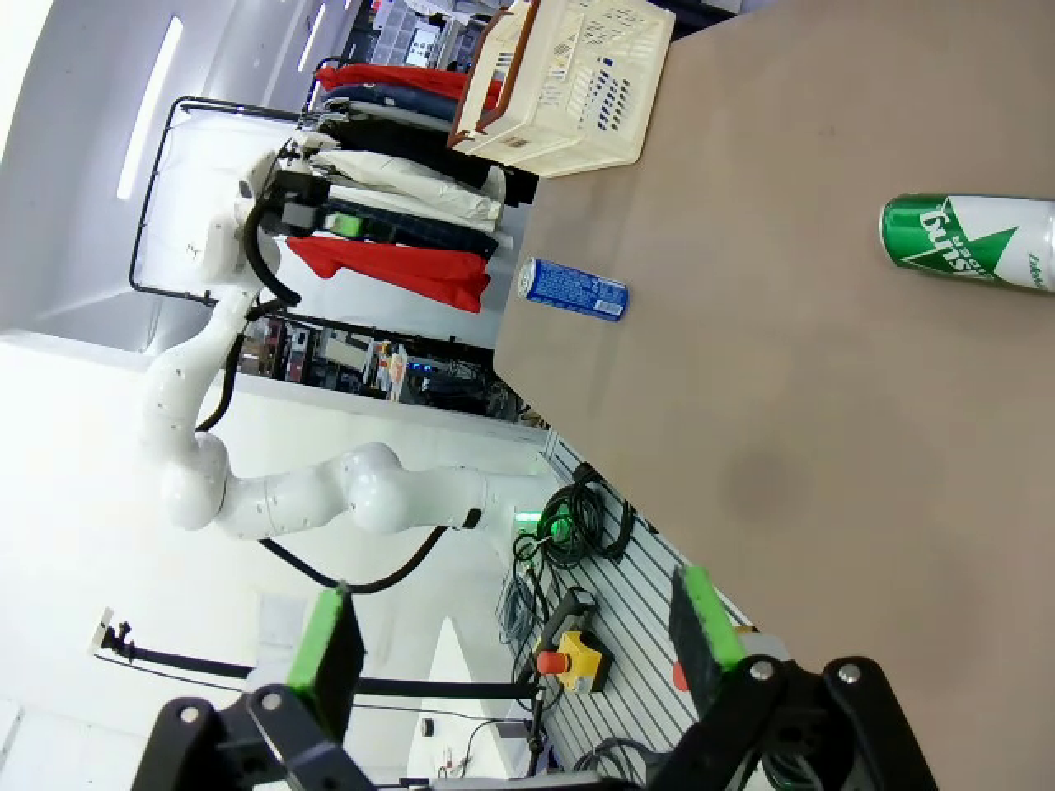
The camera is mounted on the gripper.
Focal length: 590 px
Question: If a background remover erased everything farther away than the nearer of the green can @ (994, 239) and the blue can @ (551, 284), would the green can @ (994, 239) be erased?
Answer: no

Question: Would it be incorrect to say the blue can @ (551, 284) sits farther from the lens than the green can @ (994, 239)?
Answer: no

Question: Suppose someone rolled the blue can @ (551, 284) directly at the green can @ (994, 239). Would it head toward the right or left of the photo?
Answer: right

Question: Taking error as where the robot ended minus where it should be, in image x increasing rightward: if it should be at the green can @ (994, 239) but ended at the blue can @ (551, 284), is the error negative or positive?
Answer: negative

